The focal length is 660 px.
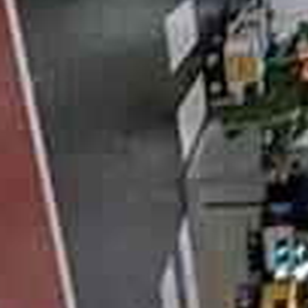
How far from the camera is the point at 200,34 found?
8858 millimetres

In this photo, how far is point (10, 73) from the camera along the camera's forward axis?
292.9 centimetres

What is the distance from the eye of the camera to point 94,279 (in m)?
3.862

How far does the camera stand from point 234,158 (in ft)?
32.139

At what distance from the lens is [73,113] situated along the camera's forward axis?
3745mm

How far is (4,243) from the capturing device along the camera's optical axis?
8.880ft

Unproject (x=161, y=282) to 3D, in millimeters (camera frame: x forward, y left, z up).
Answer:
(5524, -36, -1060)

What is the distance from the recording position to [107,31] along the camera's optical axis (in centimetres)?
456.0

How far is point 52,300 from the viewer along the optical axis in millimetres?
3196

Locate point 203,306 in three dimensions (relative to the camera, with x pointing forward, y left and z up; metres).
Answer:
(7.204, -0.485, -1.622)

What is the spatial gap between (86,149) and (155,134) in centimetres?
192.9

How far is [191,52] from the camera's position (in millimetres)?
8045

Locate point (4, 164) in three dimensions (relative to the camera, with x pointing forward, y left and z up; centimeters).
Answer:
(277.4, 64.6, -4.5)
